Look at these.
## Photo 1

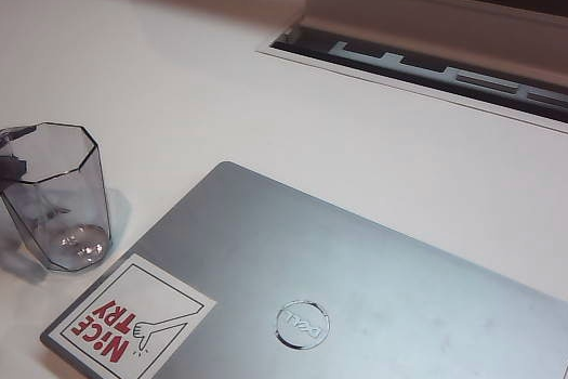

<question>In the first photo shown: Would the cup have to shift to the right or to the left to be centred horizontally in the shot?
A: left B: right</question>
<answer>B</answer>
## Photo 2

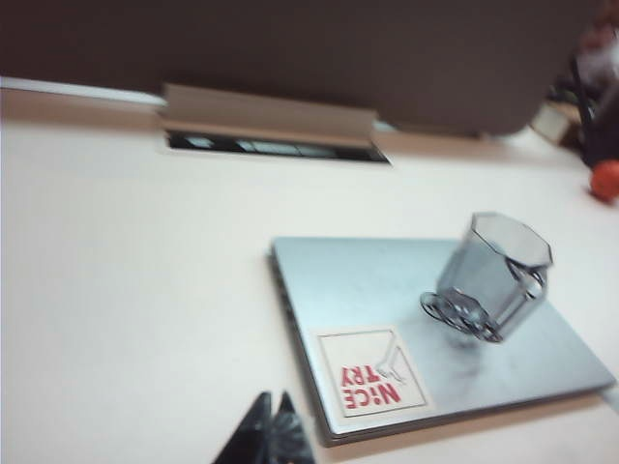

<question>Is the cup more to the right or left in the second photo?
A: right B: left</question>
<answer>A</answer>
